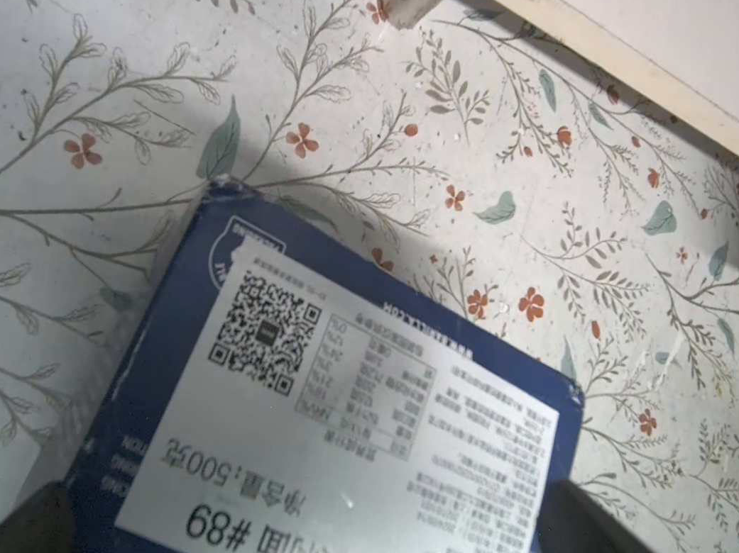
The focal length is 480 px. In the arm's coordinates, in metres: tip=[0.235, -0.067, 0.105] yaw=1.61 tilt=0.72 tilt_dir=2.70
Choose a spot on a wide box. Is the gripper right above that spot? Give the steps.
Wide box: at (326, 449)
Going straight down, the gripper lands at: (270, 482)
Offset right in the picture ≈ 0.014 m
Offset up in the picture ≈ 0.005 m
Picture right, in the arm's axes = (cos(yaw), sin(yaw)) = (cos(1.61), sin(1.61)) = (-0.039, 0.999)
Picture up, in the arm's axes = (-sin(yaw), cos(yaw)) = (-0.999, -0.039)
Move = offset right × picture right + offset up × picture up = 0.014 × (-0.039, 0.999) + 0.005 × (-0.999, -0.039) = (-0.006, 0.014) m
Target = tip + move = (0.235, -0.067) + (-0.006, 0.014) = (0.229, -0.053) m
Length of the move = √((-0.006)² + 0.014²) = 0.015 m
Lined up (within 0.02 m)? 0.015 < 0.02, so yes
